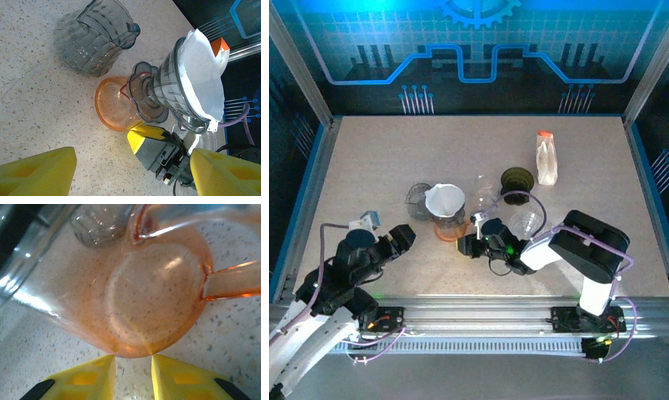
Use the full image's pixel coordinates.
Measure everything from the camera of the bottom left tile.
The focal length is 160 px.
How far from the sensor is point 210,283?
0.098 m

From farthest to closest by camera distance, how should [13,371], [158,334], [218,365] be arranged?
[13,371]
[158,334]
[218,365]

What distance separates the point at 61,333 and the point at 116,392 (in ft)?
0.309

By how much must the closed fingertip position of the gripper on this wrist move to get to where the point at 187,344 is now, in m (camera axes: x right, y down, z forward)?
(0.032, -0.010, 0.002)

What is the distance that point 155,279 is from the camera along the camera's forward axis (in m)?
0.124

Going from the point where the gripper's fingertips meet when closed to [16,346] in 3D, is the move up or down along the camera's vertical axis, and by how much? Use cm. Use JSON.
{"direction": "down", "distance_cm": 2.6}

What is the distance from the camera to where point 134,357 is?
0.371ft

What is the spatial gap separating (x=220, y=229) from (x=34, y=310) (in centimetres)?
24.2

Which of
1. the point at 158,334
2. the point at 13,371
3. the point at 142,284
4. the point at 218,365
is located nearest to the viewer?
the point at 218,365

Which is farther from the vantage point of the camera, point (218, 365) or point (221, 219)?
point (221, 219)

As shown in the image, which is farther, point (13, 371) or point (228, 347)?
point (13, 371)

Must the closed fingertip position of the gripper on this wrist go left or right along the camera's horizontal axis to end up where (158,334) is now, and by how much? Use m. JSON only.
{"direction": "right", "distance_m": 0.017}

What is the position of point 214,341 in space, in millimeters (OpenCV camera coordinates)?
(46, 21, 87)

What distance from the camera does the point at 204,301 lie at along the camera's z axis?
0.098 metres

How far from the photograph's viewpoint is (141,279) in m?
0.132

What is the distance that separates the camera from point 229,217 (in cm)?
10.7

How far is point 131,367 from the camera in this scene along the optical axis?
11.1 cm

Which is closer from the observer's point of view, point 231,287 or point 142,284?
point 231,287

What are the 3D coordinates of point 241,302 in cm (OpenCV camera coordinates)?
(6.0, -0.1, 8.6)

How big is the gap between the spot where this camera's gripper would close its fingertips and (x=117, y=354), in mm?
29

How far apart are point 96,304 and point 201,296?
9.0 centimetres

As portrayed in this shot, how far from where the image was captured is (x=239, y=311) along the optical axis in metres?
0.086

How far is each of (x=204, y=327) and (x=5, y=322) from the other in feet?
1.075

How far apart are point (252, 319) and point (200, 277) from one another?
3.8 centimetres

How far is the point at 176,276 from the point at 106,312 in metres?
0.064

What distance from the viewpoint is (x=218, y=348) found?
3.36 inches

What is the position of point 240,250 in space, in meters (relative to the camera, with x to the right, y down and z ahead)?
(0.066, -0.032, 0.096)
